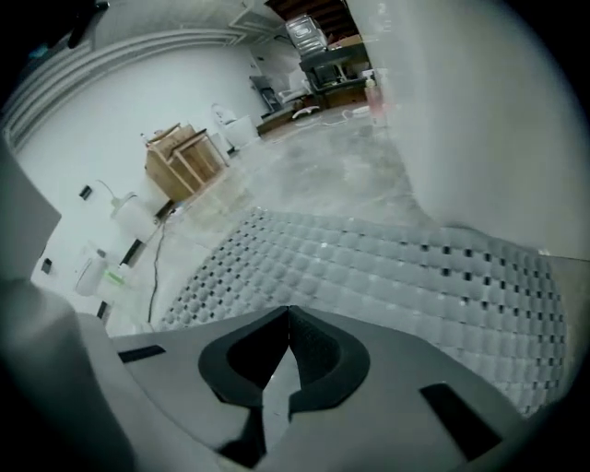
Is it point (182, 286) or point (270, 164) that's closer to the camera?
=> point (182, 286)
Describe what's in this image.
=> A fisheye view past a pair of dark gripper jaws shows a grey textured mat on a shiny grey floor, with white walls, a wooden piece of furniture and assorted items in the background.
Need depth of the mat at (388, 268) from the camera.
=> approximately 14.9 cm
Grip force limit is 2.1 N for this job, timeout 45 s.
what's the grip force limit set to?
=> 2.1 N
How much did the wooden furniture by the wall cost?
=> Can't tell from a photo.
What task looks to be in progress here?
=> It's not clear, but the gripper is near a grey mat and isn't visibly holding anything.
